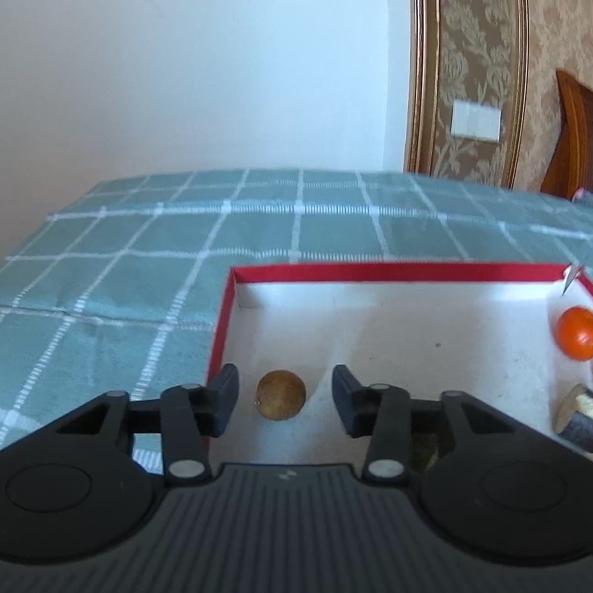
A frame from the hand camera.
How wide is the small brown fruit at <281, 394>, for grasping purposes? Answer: around 26 millimeters
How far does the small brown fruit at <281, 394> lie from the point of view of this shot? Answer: around 162 millimeters
